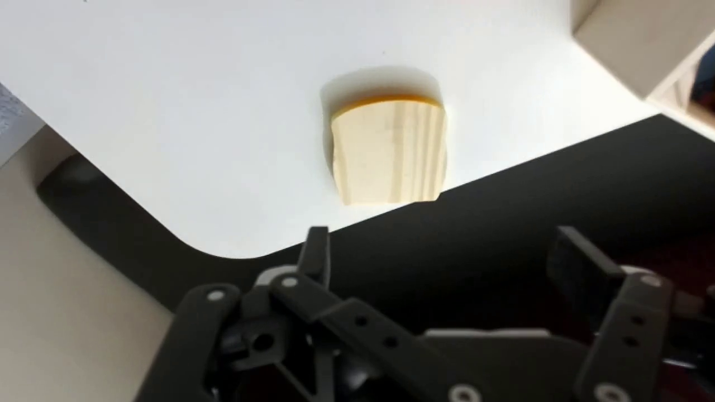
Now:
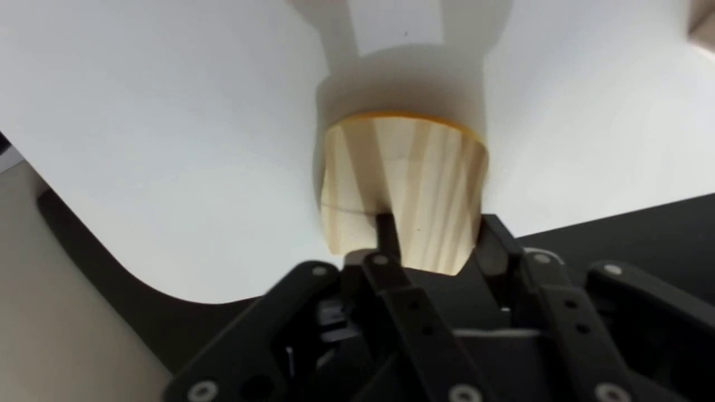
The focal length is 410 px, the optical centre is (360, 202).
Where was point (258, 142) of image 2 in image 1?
[280, 133]
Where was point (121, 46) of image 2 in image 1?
[174, 76]
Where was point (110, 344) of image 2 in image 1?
[131, 304]
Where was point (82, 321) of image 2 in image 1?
[102, 287]
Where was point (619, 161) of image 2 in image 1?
[536, 120]
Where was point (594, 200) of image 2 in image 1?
[522, 147]
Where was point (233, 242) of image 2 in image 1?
[264, 206]
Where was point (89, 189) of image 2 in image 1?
[150, 181]
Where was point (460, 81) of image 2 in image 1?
[423, 78]
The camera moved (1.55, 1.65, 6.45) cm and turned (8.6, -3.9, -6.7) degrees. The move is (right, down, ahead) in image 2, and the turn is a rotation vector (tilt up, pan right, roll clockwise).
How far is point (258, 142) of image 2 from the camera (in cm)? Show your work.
Same point in image 1: (280, 133)
Lens distortion: small
Corrected for the turn = (280, 133) rotated by (-8.6, 3.9, 6.7) degrees = (314, 188)
Disparity in x = 314 - 258 = 56 px
Pixels from centre = 314 - 360 = -46 px
Depth = (focal length * move right - pixels from centre * move ahead) / disparity = (410 * 1.55 - (-46) * 6.45) / 56 = (635.5 - (-296.7)) / 56 = 932.2 / 56 = 16.6 cm
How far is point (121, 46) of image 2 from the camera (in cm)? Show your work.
Same point in image 1: (174, 76)
Lens distortion: small
Corrected for the turn = (174, 76) rotated by (-8.6, 3.9, 6.7) degrees = (224, 125)
Disparity in x = 224 - 121 = 103 px
Pixels from centre = 224 - 360 = -136 px
Depth = (focal length * move right - pixels from centre * move ahead) / disparity = (410 * 1.55 - (-136) * 6.45) / 103 = (635.5 - (-877.2)) / 103 = 1512.7 / 103 = 14.7 cm
